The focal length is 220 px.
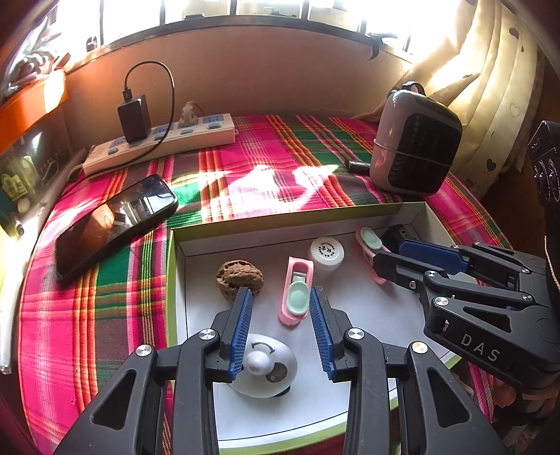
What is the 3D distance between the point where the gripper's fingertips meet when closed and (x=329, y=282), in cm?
5.1

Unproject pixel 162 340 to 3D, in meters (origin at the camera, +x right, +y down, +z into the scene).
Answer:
(-0.082, 0.072, 0.124)

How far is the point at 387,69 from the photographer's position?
347mm

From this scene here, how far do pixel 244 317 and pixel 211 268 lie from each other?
0.074 metres

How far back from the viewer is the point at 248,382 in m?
0.099

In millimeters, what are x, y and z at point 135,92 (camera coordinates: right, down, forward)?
(-287, -290, 283)

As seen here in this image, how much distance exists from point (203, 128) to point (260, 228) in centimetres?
21.1

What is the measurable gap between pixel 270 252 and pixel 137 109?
27.3 centimetres

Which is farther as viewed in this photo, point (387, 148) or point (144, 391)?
point (387, 148)

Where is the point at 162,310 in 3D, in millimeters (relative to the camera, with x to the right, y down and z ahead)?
(-88, 54, 137)

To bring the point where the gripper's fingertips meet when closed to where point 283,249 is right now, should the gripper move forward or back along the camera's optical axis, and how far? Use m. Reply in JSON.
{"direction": "forward", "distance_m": 0.047}

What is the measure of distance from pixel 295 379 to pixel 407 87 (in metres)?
0.327

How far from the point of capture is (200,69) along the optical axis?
30.0 cm

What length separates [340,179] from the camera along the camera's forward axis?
251 millimetres

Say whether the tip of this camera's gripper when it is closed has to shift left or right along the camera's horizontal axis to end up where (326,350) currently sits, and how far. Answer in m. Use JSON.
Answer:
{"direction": "right", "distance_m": 0.018}

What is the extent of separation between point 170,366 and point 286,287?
0.088 m

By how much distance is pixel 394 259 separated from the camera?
0.412ft

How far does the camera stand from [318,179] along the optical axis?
9.76 inches

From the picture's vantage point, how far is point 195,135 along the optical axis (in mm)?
261

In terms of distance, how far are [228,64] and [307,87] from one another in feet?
0.567

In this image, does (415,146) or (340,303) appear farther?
(415,146)

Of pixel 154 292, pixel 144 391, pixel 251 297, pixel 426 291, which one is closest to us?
pixel 144 391

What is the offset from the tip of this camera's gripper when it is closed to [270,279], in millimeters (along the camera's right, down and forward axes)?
(-7, -3, 30)

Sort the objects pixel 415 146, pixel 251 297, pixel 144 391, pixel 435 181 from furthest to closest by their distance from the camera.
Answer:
pixel 435 181 > pixel 415 146 > pixel 251 297 > pixel 144 391

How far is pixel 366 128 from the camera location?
39.8 cm

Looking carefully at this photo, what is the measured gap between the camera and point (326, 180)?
24.7 centimetres

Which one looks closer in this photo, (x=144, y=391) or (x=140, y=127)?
(x=144, y=391)
